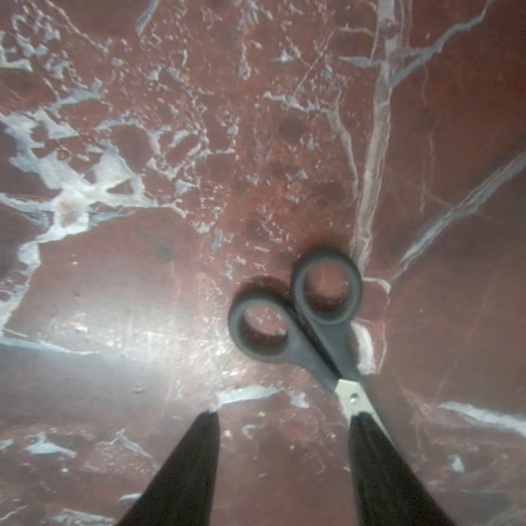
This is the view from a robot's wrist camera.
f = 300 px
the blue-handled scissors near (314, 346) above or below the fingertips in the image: Above
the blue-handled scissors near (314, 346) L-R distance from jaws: Right: 1.4 cm
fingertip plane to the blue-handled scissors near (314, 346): 4.7 cm
